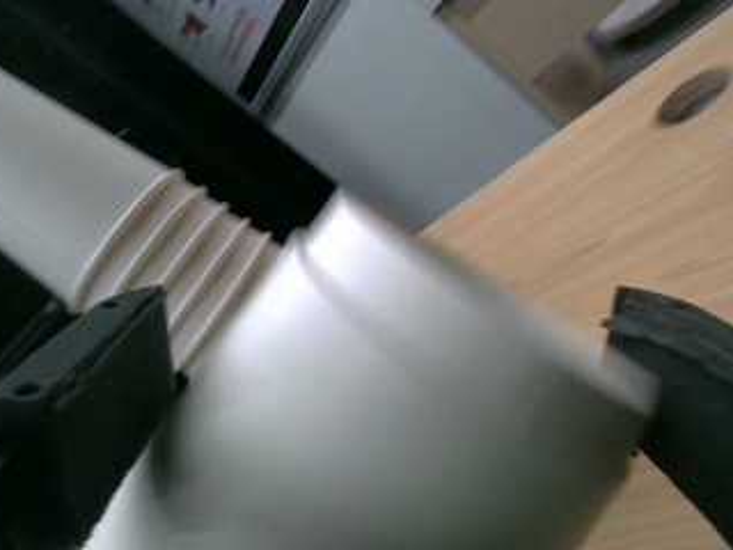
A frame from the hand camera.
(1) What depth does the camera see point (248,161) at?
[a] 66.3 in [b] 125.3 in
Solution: a
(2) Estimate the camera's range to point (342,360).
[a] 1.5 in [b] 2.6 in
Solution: b
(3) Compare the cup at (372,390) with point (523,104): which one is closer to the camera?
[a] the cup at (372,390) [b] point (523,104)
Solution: a
